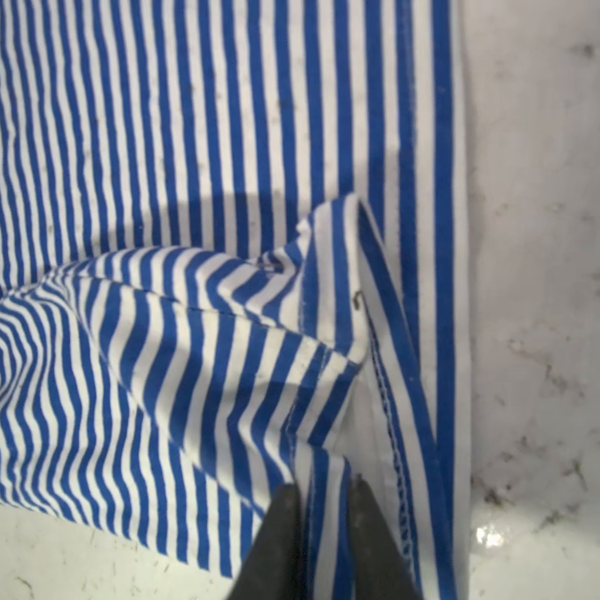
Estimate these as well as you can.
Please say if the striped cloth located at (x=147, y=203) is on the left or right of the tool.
left

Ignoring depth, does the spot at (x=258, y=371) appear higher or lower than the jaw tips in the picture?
higher

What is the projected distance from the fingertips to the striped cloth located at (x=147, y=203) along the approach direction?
approx. 7.1 centimetres

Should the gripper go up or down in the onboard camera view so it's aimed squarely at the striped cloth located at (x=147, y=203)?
up

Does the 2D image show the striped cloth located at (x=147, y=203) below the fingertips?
no

